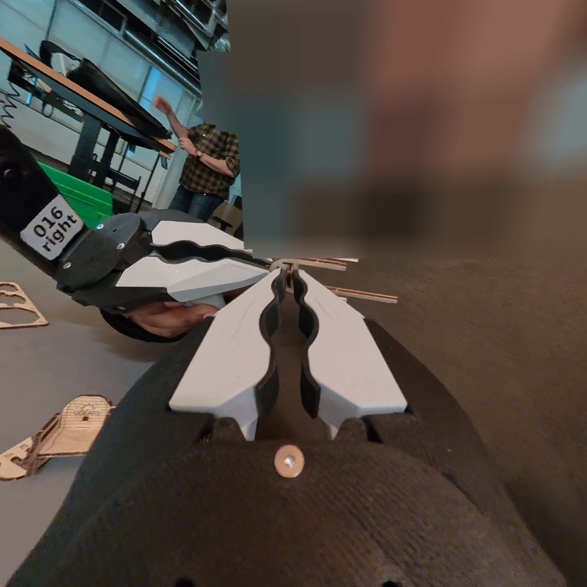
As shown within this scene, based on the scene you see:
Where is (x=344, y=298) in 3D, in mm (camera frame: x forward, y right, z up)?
(215, 44, -4)

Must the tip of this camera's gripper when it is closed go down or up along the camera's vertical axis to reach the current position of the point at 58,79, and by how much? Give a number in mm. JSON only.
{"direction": "up", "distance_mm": 950}

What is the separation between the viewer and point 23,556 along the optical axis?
12.3 centimetres

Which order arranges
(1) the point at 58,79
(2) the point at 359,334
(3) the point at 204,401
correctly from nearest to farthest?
(3) the point at 204,401 → (2) the point at 359,334 → (1) the point at 58,79

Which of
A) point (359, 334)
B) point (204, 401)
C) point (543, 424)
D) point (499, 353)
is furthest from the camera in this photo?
point (499, 353)

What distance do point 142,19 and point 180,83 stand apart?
127.8cm

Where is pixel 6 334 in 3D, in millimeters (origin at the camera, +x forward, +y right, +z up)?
(228, -266, -38)

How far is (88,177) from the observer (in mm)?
1373

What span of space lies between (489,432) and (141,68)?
7.278m

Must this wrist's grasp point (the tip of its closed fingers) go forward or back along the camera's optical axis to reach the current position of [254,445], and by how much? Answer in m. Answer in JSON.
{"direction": "back", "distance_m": 0.100}

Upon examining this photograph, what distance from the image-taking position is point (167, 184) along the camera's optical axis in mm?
3879

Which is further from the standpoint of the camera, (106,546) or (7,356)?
(7,356)

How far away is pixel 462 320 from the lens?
0.578 ft

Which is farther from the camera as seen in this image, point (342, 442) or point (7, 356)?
point (7, 356)

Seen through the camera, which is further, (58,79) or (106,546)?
(58,79)

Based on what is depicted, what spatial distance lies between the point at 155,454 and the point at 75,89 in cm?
175.8

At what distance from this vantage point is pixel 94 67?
1.164 metres

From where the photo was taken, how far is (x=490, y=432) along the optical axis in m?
0.143

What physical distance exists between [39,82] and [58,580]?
2.088 m

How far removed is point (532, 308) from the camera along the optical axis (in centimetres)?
15.9

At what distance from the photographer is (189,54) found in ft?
12.814

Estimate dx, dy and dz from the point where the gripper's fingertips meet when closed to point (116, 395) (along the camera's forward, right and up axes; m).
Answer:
(0.074, -0.163, -0.109)

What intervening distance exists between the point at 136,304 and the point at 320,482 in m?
0.157

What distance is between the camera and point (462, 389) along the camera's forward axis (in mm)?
156

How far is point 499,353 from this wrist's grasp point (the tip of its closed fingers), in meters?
0.142

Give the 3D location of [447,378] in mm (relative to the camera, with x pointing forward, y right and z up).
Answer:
(162, 101, -56)

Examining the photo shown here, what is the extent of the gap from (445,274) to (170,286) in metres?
0.203
